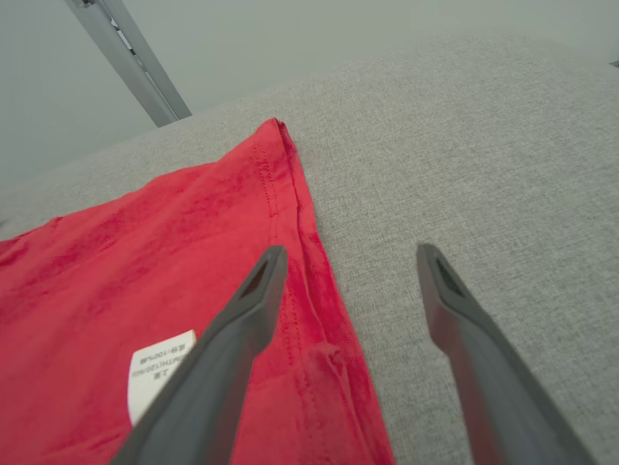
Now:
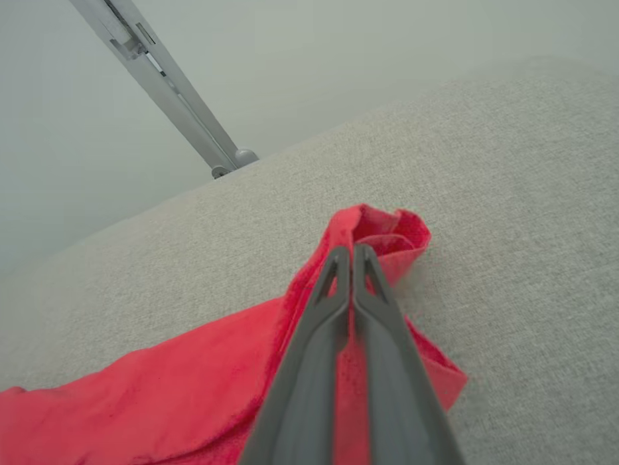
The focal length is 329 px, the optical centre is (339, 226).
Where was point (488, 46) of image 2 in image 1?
[446, 34]
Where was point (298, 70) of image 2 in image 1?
[261, 38]
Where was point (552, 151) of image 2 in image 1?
[491, 84]
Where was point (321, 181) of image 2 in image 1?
[270, 113]
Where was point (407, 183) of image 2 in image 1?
[354, 111]
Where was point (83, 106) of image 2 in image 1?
[27, 56]
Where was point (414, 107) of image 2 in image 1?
[369, 57]
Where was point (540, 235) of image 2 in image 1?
[474, 143]
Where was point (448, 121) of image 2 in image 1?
[398, 66]
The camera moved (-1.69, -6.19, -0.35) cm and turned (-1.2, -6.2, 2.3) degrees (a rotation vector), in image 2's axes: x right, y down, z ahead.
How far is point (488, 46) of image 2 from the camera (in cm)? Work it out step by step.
Same point in image 1: (446, 34)
Lens distortion: small
With the camera's turn undone = (446, 34) rotated by (1.2, 6.2, -2.3) degrees = (480, 11)
Parallax in y = 11 - 46 = -35 px
Pixels from centre = 11 - 226 = -215 px
Depth = (focal length × move down - pixels from centre × move ahead) / parallax = (329 × (-6.19) - (-215) × (-0.35)) / (-35) = (-2036.51 - 75.25) / (-35) = -2111.76 / (-35) = 60.3 cm
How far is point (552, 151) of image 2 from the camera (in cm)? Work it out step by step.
Same point in image 1: (491, 84)
Lens distortion: small
With the camera's turn undone = (491, 84) rotated by (1.2, 6.2, -2.3) degrees = (532, 60)
Parallax in y = 60 - 151 = -91 px
Pixels from centre = 60 - 226 = -166 px
Depth = (focal length × move down - pixels from centre × move ahead) / parallax = (329 × (-6.19) - (-166) × (-0.35)) / (-91) = (-2036.51 - 58.1) / (-91) = -2094.61 / (-91) = 23.0 cm
